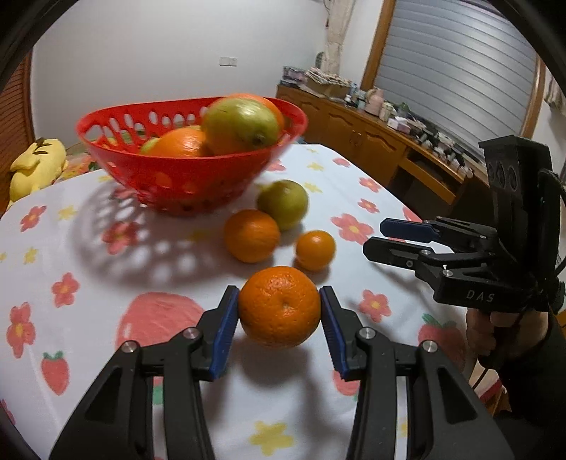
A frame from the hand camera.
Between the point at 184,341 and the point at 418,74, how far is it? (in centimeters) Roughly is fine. It's about 207 centimeters.
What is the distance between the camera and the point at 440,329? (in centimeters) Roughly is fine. Approximately 17 centimeters.
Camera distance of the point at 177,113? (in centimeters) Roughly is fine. Depth: 26 centimeters.
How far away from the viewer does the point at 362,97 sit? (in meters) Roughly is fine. Somewhere near 1.52 meters.
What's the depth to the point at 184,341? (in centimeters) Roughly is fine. The point at 184,341 sits about 7 centimeters away.
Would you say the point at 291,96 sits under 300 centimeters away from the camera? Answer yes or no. Yes.
